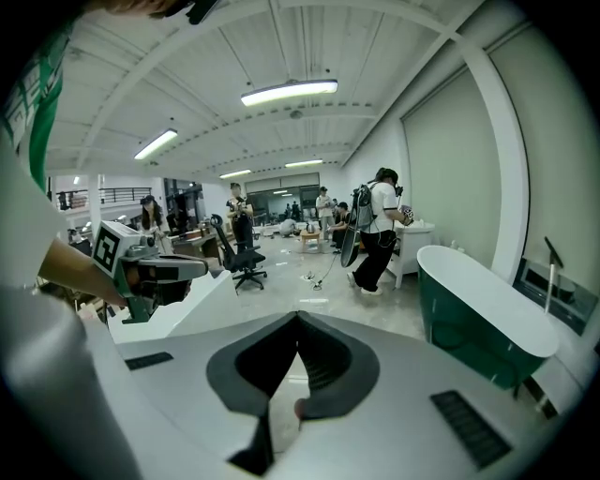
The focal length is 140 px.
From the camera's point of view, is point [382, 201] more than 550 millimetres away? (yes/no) Yes.
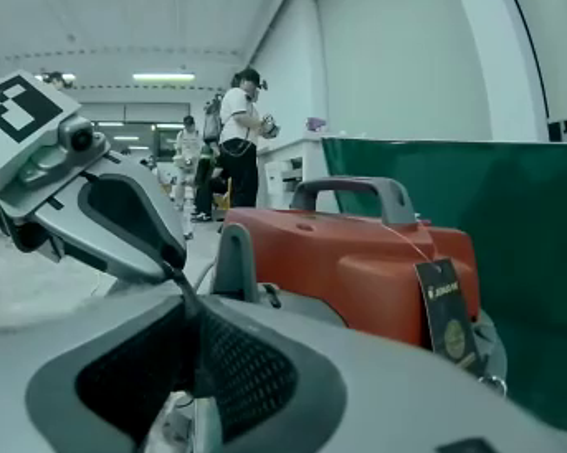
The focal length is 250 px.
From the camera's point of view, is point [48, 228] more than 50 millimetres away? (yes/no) Yes.
